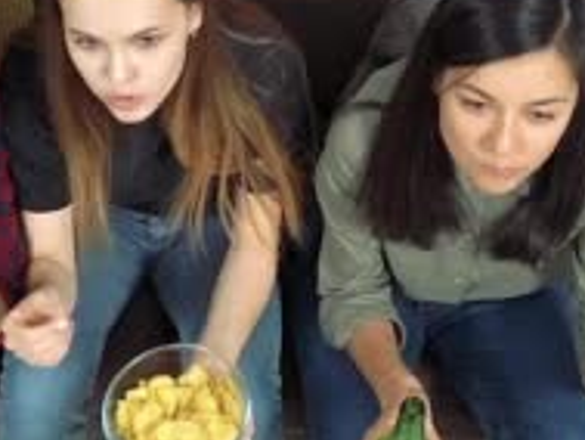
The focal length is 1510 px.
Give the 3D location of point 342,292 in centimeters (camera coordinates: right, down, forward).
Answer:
(6, 9, 183)

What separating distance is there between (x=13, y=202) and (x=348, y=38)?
0.54 meters

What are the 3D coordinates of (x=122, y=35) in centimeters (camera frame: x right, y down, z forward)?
(-17, -19, 154)

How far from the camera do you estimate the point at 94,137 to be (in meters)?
1.72

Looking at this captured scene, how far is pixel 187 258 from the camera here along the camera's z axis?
1.93m

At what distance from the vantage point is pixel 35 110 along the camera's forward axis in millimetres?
1734

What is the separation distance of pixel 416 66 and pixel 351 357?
43 centimetres

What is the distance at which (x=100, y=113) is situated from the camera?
1710 mm

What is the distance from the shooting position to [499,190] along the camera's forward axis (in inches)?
66.5

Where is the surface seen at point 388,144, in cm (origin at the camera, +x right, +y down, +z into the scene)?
(10, -8, 168)

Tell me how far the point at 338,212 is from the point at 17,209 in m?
0.38

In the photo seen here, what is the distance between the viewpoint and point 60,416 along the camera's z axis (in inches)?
73.7

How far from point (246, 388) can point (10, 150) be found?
1.32 feet

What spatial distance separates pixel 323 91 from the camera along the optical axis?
2.12 m

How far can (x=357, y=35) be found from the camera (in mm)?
2050

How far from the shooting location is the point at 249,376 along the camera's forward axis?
188 cm

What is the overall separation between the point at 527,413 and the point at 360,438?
0.21 meters

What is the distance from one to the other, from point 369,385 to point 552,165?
1.20ft
